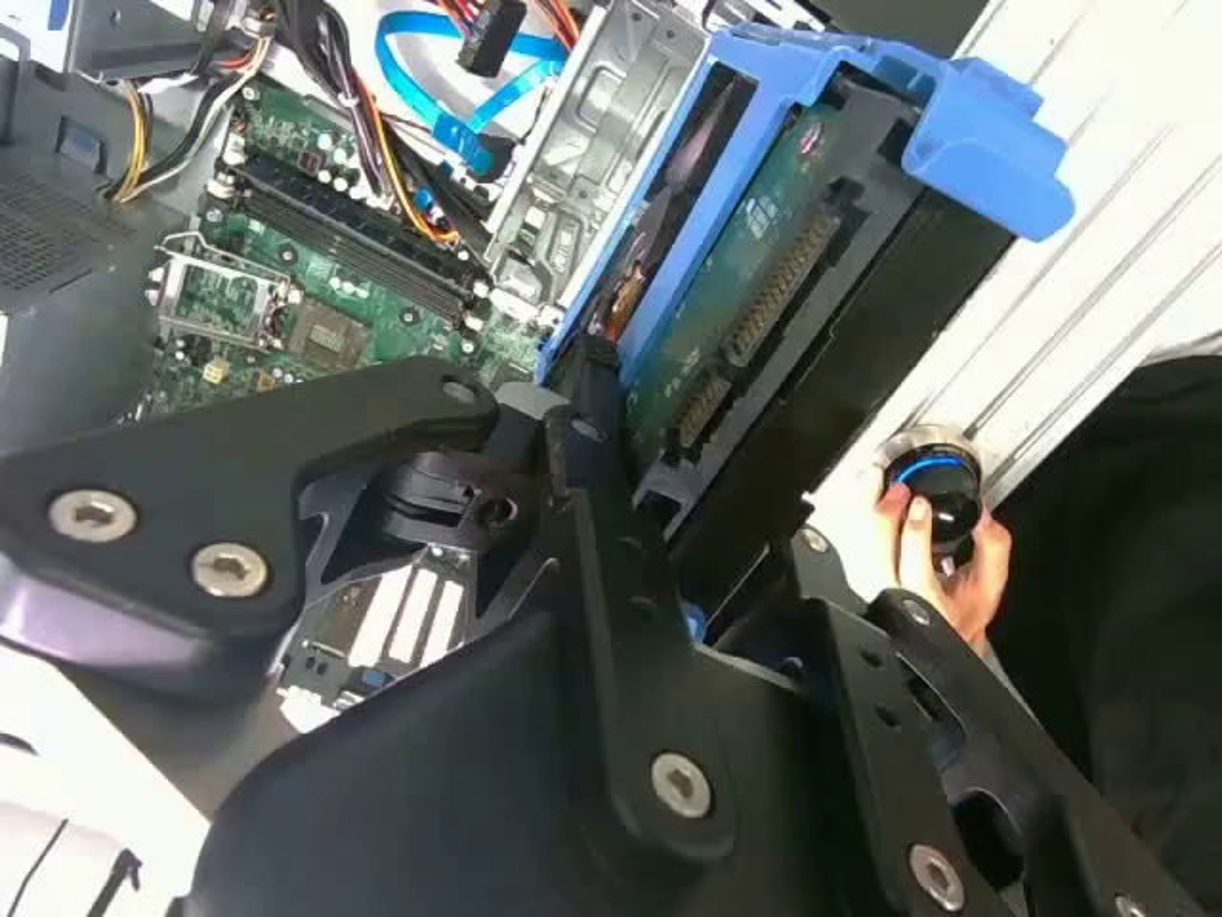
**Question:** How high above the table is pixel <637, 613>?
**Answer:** Its height is 14.9 in.

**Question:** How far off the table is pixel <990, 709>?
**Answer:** It's 14.5 in up.

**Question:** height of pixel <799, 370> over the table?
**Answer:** It's 13.5 in up.

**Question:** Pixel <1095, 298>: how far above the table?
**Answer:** Its height is 0.0 in.

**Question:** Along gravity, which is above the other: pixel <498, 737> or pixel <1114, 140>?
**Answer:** Pixel <498, 737> is higher.

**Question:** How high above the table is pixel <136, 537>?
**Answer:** It's 15.3 in up.

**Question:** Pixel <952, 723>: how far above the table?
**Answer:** It's 14.5 in up.

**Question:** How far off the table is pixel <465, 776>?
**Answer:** It's 15.7 in up.

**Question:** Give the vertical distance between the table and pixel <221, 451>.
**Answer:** Its height is 14.7 in.

